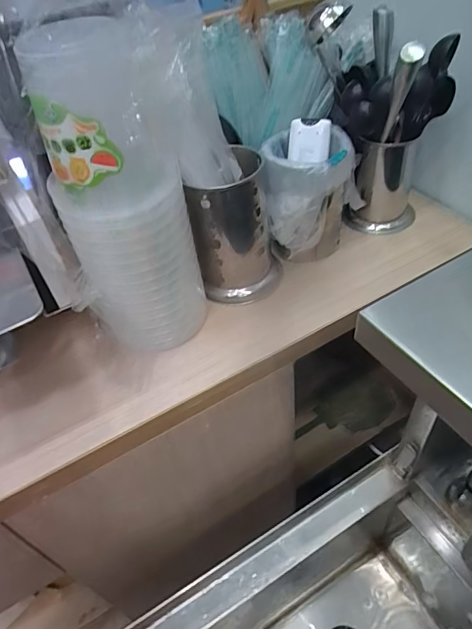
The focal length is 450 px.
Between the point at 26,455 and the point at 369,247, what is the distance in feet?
1.667

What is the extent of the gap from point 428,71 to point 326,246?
0.236 metres

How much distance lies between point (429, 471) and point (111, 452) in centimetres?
36.3

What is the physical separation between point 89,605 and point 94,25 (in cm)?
83.6

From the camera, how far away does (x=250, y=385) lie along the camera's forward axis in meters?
0.535

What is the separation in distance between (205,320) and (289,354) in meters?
0.113

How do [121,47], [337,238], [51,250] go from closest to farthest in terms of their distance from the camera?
[51,250] → [121,47] → [337,238]

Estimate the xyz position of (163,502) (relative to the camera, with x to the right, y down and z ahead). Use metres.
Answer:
(-0.093, 0.241, 0.579)

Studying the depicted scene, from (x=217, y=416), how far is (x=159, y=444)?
76mm

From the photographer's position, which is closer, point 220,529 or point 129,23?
point 129,23

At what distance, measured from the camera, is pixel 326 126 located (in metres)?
0.595

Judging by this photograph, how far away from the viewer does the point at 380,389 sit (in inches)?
37.92

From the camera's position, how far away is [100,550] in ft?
1.853

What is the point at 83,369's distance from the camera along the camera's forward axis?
526 millimetres

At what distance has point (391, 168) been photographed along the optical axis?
65.3cm

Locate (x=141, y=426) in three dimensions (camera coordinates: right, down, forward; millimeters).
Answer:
(-100, 118, 475)

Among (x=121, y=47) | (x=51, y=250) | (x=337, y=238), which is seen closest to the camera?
(x=51, y=250)

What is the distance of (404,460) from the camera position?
1.639 ft

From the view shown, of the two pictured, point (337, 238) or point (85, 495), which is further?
point (337, 238)

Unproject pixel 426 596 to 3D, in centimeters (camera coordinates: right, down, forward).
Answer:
(26.0, 38.7, 61.8)

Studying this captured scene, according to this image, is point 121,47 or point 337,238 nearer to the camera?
point 121,47

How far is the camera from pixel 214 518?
26.37 inches

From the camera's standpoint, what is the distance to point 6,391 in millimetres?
516
